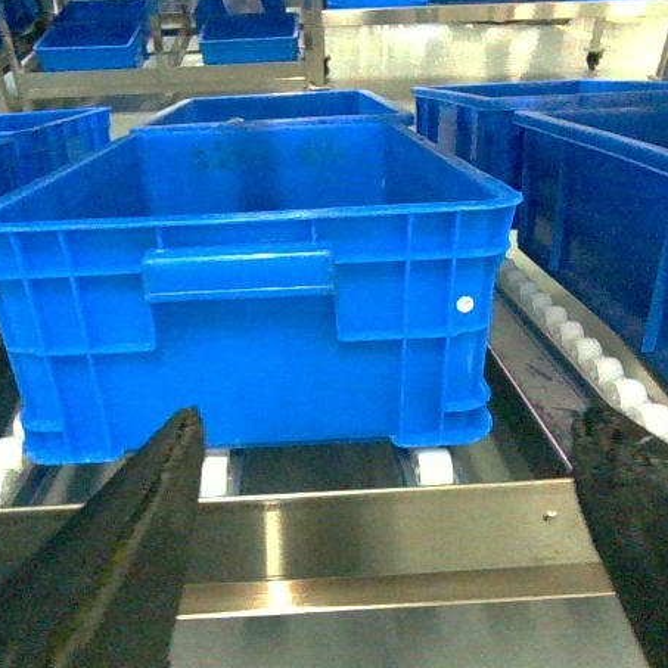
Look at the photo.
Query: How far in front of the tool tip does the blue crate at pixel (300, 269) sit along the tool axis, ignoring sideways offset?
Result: 214 millimetres from the fingertips.
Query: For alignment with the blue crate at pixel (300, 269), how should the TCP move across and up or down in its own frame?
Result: It's 12 millimetres to the left and 62 millimetres down in the gripper's frame.
